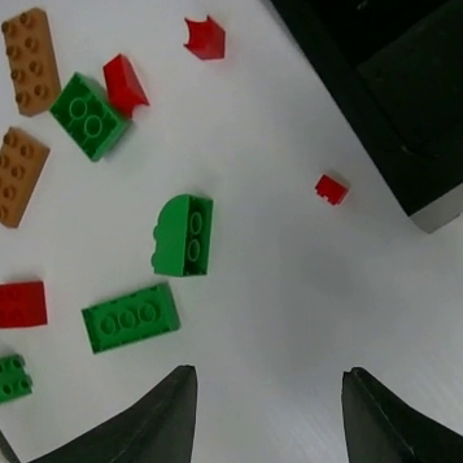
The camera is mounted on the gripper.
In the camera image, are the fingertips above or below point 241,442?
In the camera image, the fingertips are above point 241,442.
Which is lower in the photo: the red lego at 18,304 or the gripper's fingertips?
The gripper's fingertips are lower in the photo.
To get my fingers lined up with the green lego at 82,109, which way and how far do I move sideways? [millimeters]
From here, 119 millimeters left.
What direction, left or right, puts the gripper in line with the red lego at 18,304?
Left!
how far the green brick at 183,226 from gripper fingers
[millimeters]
It's 164 millimeters.
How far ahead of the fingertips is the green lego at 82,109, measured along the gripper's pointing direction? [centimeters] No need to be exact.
Approx. 23 centimeters.
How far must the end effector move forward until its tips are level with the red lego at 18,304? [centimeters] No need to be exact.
15 centimeters or so.
